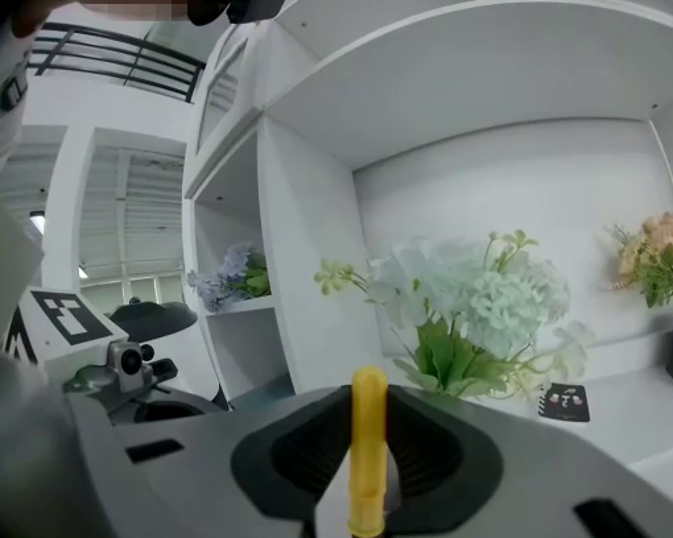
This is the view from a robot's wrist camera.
The spot at pixel (298, 305) appears at a camera distance of ten inches.
When the spot at pixel (308, 257) and the spot at pixel (360, 168) are compared by camera distance, the farther is the spot at pixel (360, 168).
Going straight from the spot at pixel (277, 364) to the spot at pixel (393, 211) covers nineteen inches.
